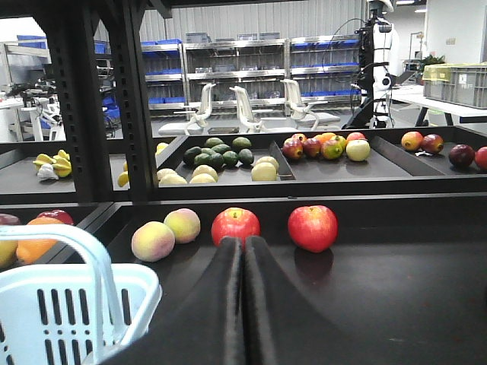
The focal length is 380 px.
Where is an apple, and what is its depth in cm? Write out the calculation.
Location: (312, 224)
Edge pixels: (288, 229), (337, 229)
Span in pixels = 337 - 288 = 49 px
Actual span: about 9.5 cm
Depth = focal length * actual span / span in pixels = 380 * 9.5 / 49 = 73.7 cm
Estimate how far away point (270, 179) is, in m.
1.087
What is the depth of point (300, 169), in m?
1.326
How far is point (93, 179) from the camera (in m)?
0.910
